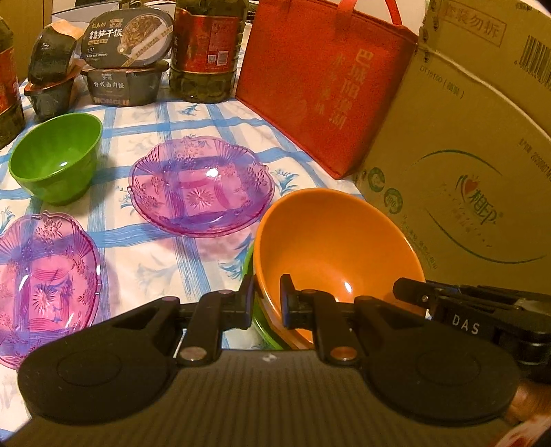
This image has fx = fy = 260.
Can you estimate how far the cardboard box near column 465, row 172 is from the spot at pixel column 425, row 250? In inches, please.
approx 5.0 in
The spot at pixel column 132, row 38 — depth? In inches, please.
Somewhere near 13.8 in.
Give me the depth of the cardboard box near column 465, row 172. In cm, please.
That's 23.5 cm.
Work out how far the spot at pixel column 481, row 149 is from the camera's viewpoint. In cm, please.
Roughly 20.7 cm.
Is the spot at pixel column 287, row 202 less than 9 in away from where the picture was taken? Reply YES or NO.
YES.
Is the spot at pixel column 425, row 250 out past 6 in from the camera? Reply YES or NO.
YES.
